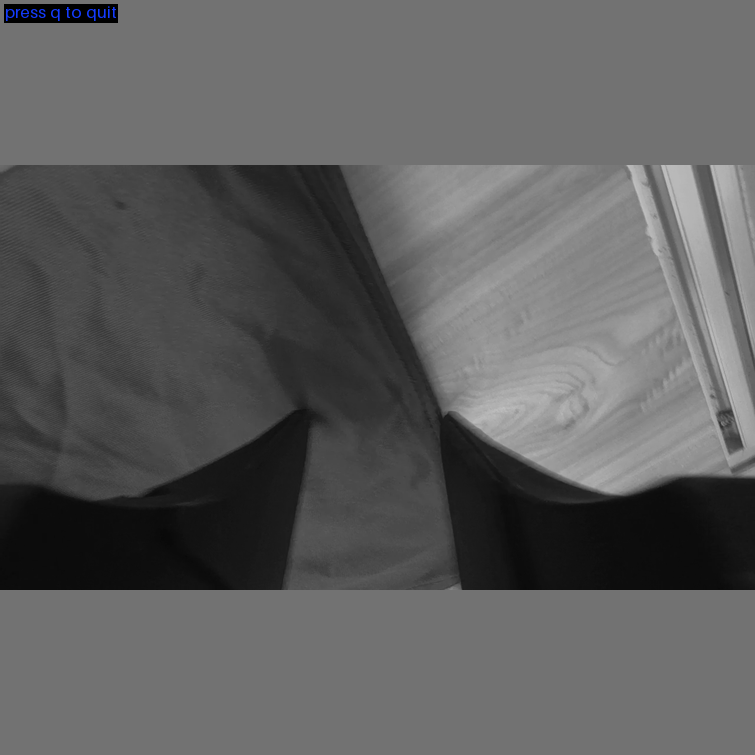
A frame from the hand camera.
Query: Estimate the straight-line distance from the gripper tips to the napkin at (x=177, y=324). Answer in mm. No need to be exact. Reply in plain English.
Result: The napkin at (x=177, y=324) sits 77 mm from the gripper's fingertips.
